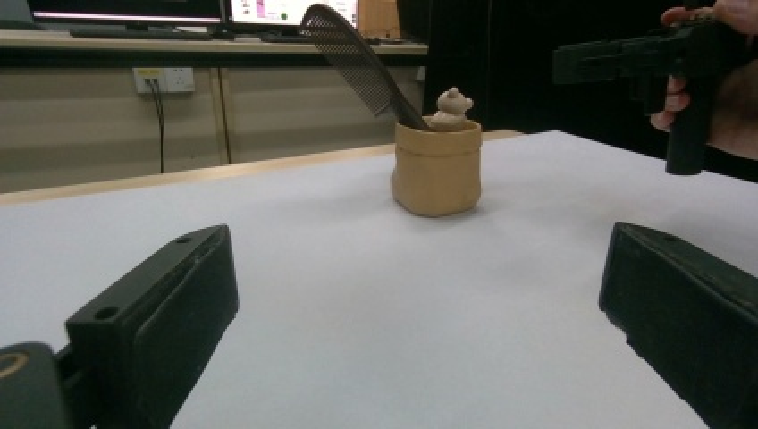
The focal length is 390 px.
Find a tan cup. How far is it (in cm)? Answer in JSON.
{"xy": [438, 156], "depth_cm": 32.1}
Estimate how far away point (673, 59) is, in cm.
25.3
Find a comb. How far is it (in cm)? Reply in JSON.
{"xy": [338, 40], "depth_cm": 31.9}
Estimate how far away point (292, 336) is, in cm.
21.1
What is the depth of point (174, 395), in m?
0.068
